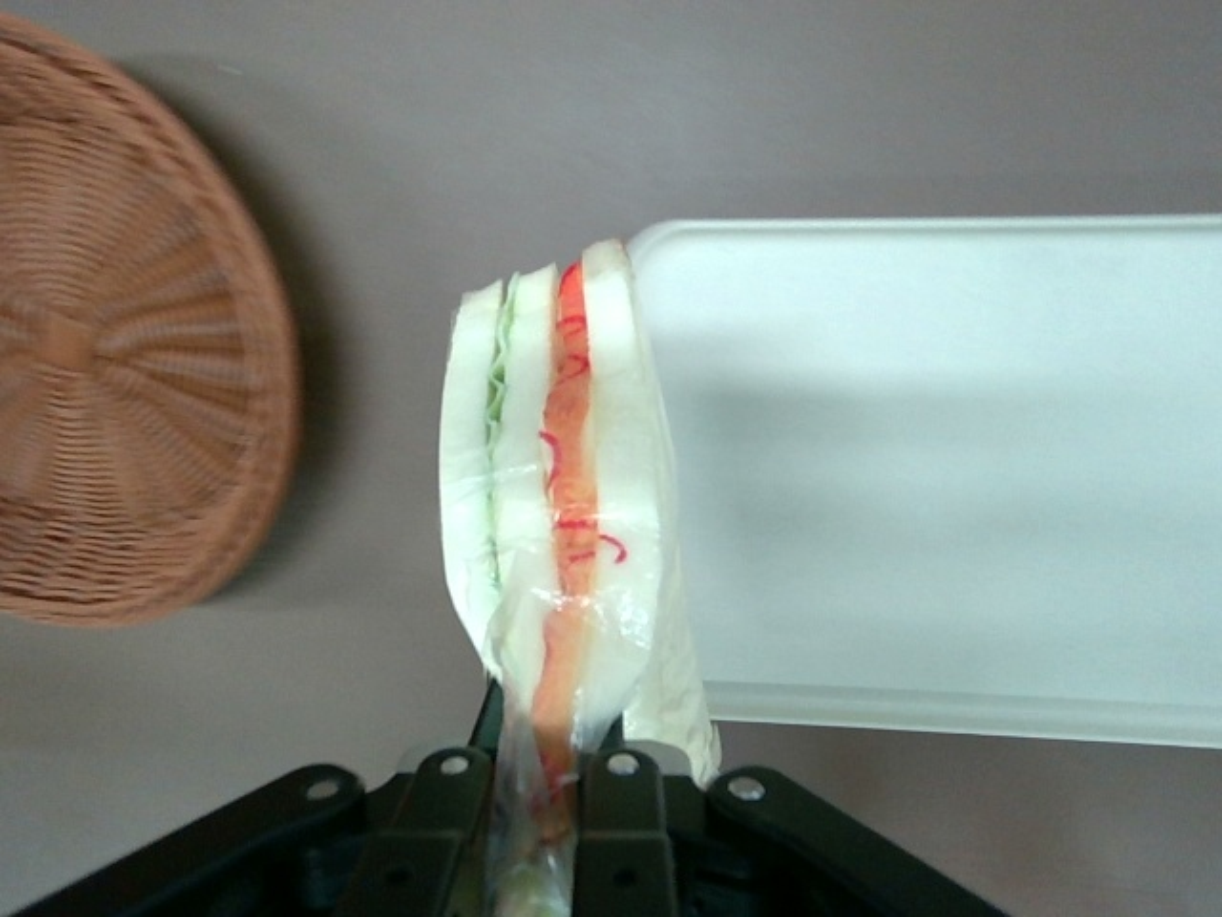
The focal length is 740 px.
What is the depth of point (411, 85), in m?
0.35
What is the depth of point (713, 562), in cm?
39.6
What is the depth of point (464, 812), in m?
0.10
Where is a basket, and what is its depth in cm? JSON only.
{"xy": [113, 402], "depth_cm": 39.7}
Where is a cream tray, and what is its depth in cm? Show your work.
Pixel: (957, 461)
Endpoints: (926, 220), (926, 730)
Apparent size = 730 - 220 = 510 px
True size: about 26.8 cm
Distance from the camera = focal length * true size / apparent size = 740 * 26.8 / 510 = 38.9 cm
